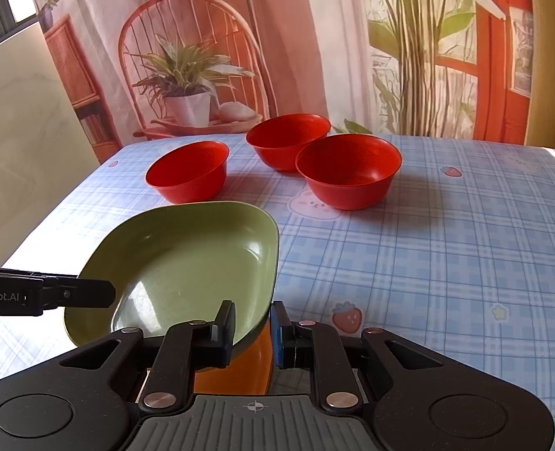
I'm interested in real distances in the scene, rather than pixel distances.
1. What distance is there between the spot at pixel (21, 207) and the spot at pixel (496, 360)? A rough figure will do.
134 centimetres
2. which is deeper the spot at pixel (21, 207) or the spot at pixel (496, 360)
the spot at pixel (21, 207)
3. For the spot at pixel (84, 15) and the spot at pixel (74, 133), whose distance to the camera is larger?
the spot at pixel (74, 133)
